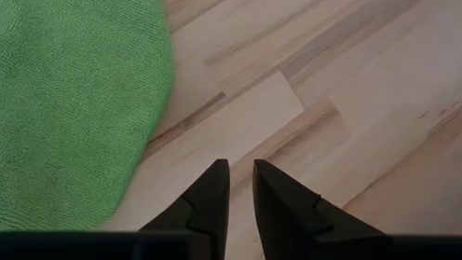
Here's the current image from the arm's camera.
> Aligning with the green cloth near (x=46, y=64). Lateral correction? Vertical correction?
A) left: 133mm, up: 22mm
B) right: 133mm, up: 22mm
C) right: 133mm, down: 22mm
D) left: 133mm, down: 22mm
A) left: 133mm, up: 22mm
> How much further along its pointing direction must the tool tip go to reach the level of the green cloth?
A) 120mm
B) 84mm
A) 120mm
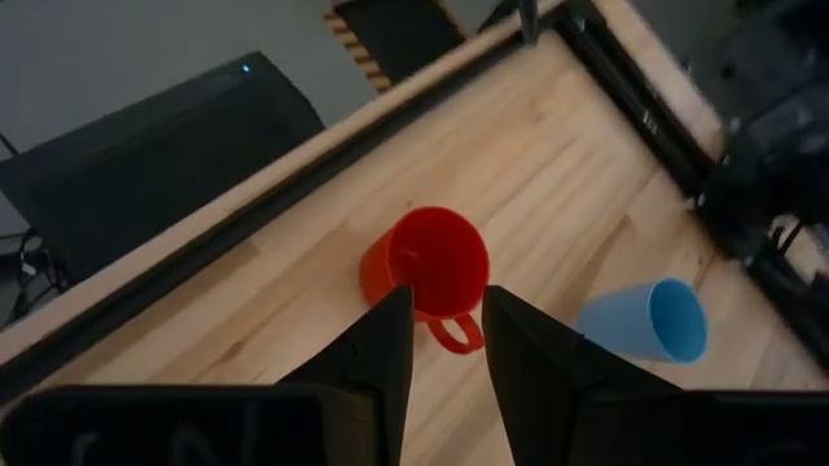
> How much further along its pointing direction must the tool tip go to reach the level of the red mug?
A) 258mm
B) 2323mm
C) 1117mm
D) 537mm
A) 258mm
